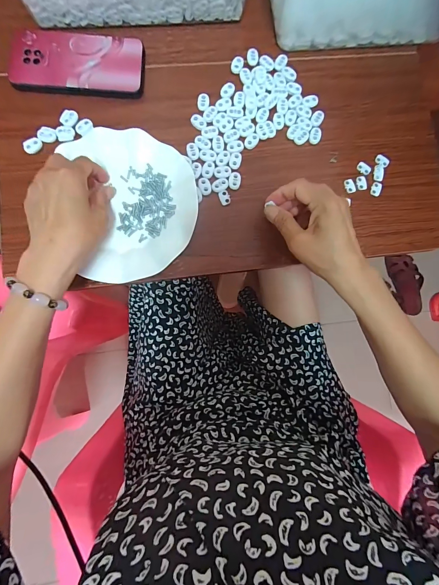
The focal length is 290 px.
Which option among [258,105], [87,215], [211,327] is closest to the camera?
[87,215]

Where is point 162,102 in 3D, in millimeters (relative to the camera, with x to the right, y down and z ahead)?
(-78, -258, 394)

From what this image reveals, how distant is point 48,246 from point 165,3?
34.9 centimetres

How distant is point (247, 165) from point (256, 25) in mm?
205

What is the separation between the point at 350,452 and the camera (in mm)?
389

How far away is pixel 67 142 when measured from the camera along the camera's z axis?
0.36 meters

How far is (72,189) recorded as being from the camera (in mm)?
292

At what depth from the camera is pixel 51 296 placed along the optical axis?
0.894 ft

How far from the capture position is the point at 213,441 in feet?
1.01

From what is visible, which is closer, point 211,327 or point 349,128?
point 349,128

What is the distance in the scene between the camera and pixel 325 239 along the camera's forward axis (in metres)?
0.29

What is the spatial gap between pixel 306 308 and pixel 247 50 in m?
0.38

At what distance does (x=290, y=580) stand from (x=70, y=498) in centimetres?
30.2

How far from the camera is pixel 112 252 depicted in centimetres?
35.6

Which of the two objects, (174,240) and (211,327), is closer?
(174,240)

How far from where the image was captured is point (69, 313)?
0.56m

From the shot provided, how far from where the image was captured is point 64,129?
1.214 feet

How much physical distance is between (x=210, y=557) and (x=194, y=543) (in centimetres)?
1.2

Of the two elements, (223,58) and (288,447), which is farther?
(223,58)

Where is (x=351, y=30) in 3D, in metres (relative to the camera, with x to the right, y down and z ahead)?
(0.181, -0.358, 0.395)

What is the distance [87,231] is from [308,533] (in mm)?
315

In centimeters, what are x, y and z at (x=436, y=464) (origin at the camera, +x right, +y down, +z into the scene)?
(20.4, 16.2, 27.3)

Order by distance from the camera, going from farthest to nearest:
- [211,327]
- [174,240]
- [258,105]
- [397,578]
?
[211,327] → [258,105] → [174,240] → [397,578]
